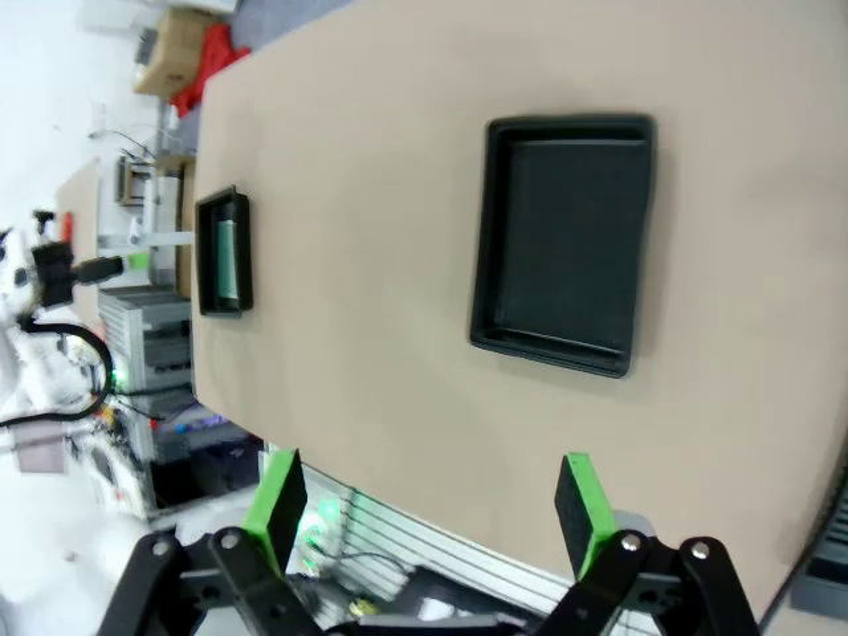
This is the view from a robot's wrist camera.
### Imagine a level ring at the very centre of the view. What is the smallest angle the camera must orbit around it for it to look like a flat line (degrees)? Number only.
52

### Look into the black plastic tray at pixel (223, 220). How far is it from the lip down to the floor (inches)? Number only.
1.2

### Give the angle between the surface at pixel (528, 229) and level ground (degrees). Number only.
1

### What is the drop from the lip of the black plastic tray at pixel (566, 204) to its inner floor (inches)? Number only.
1.2

